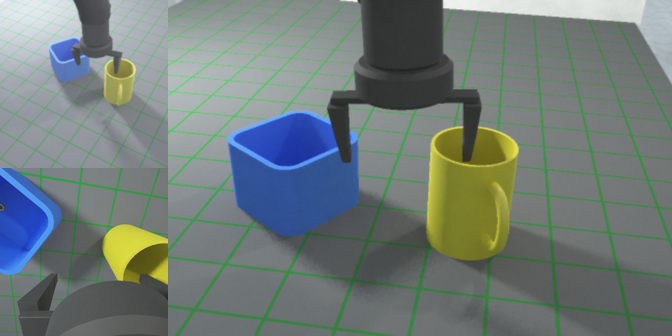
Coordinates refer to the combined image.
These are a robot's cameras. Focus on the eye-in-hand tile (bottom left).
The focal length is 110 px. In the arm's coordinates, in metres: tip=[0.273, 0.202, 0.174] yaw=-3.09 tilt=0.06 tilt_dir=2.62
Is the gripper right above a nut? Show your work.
Nut: pixel (3, 207)
Where the gripper would land: (90, 250)
Gap right in the picture: about -0.140 m
Gap up in the picture: about 0.077 m
Picture right, in the arm's axes = (cos(yaw), sin(yaw)) = (cos(-3.09), sin(-3.09)) = (-0.999, -0.052)
Picture up, in the arm's axes = (-sin(yaw), cos(yaw)) = (0.052, -0.999)
Move = gap right * picture right + gap up * picture up = -0.140 * (-0.999, -0.052) + 0.077 * (0.052, -0.999) = (0.144, -0.070) m
Goal = tip + move = (0.273, 0.202) + (0.144, -0.070) = (0.417, 0.132) m
Length of the move = sqrt(0.144^2 + (-0.070)^2) = 0.160 m
Lined up (within 0.02 m)? 0.160 >= 0.02, so no
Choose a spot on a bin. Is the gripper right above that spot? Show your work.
Bin: pixel (23, 220)
Where the gripper would land: (90, 250)
Gap right in the picture: about -0.116 m
Gap up in the picture: about 0.057 m
Picture right, in the arm's axes = (cos(yaw), sin(yaw)) = (cos(-3.09), sin(-3.09)) = (-0.999, -0.052)
Picture up, in the arm's axes = (-sin(yaw), cos(yaw)) = (0.052, -0.999)
Move = gap right * picture right + gap up * picture up = -0.116 * (-0.999, -0.052) + 0.057 * (0.052, -0.999) = (0.119, -0.051) m
Goal = tip + move = (0.273, 0.202) + (0.119, -0.051) = (0.392, 0.151) m
Length of the move = sqrt(0.119^2 + (-0.051)^2) = 0.129 m
Lined up (within 0.02 m)? 0.129 >= 0.02, so no
